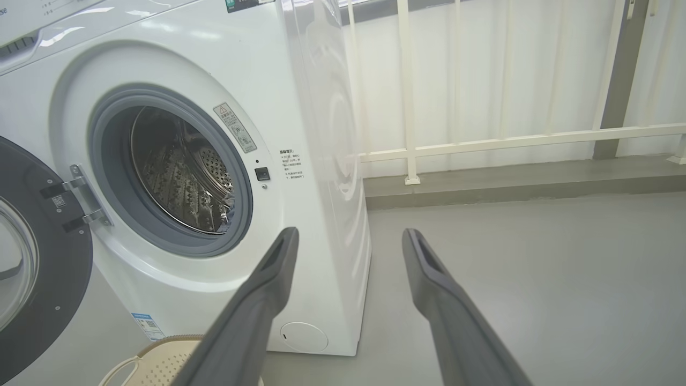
I need to know which of the low kerb at (509, 183) and the spot at (285, 176) is farther from the camera.

low kerb at (509, 183)

Could you estimate how far the white railing at (489, 144) is from the camera, in cm?

122.9

I need the depth offset of the spot at (457, 143) relative to the spot at (313, 98), please. Use cm.

84.9

Range to the spot at (427, 54), in cm?

117.4

Determine whether the spot at (341, 252) is positioned at a distance of less than 100 cm from the camera. True or false?

True

If I drew a straight line from the white railing at (489, 144) to the low kerb at (509, 183), how long would it be, in cm?

20.9

